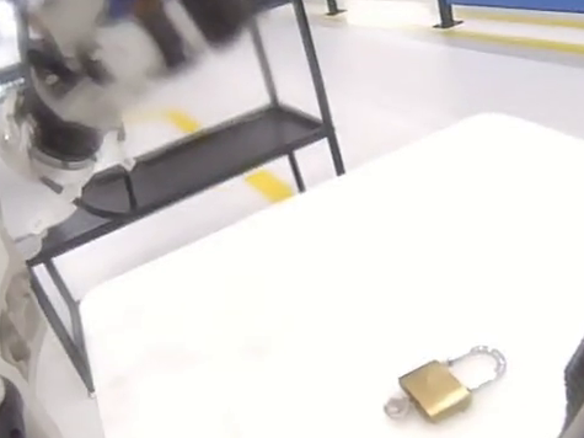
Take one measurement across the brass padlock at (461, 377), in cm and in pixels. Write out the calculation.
Real size ~ 9.6 cm
Opposite edges: (388, 414), (503, 357)
Apparent size = sqrt((503 - 388)**2 + (414 - 357)**2) = 128 px
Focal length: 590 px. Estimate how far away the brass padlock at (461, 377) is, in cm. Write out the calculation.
Distance from the camera = focal length * real size / apparent size = 590 * 9.6 / 128 = 44.2 cm
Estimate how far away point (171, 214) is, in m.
2.370
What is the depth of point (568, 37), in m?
2.845
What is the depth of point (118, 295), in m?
0.674
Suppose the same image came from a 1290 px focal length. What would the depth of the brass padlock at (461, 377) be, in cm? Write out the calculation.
Distance from the camera = focal length * real size / apparent size = 1290 * 9.6 / 128 = 96.8 cm
